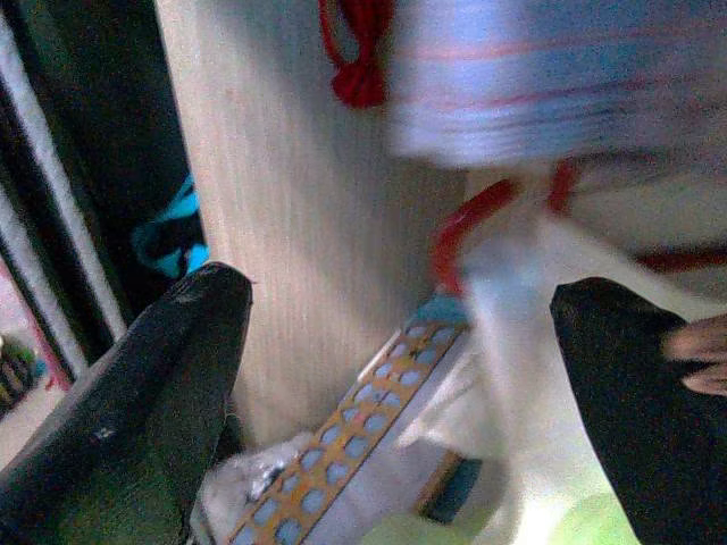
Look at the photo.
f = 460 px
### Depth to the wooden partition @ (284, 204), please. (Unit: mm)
Looks like 466 mm.

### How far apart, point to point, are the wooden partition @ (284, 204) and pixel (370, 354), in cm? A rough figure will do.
That's roughly 32 cm.

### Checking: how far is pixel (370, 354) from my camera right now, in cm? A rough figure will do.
That's 71 cm.

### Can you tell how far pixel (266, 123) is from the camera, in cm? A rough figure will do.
41 cm or so.

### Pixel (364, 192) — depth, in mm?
Maybe 536 mm.

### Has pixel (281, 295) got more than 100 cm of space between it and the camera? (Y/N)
N

